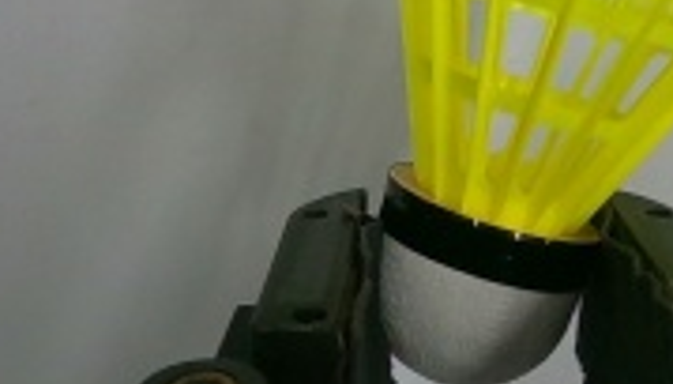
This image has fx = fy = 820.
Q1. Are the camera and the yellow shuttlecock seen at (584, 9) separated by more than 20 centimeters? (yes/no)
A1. no

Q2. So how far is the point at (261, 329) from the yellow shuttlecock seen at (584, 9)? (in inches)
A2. 1.7 inches

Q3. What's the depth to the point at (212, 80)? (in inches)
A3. 6.2 inches

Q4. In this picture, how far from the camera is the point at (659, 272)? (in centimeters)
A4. 8.2 centimeters

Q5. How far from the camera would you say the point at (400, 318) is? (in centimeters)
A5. 9.5 centimeters

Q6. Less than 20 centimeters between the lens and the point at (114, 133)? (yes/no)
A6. yes

